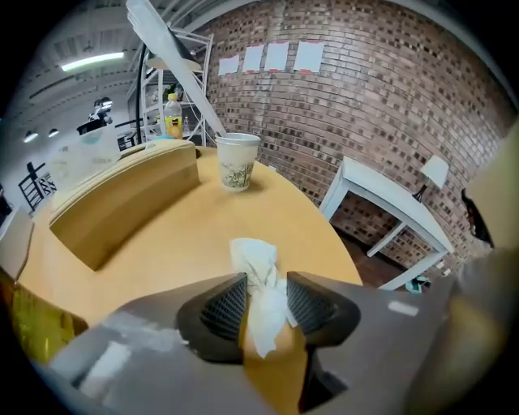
- depth of the round wooden table seen at [161, 251]: 0.121 meters
- the paper cup seen at [238, 161] aperture needed: 0.062 meters
- estimated depth of the crumpled white tissue seen at [258, 275]: 0.109 meters
- the paper cup seen at [238, 161] depth value: 0.190 meters
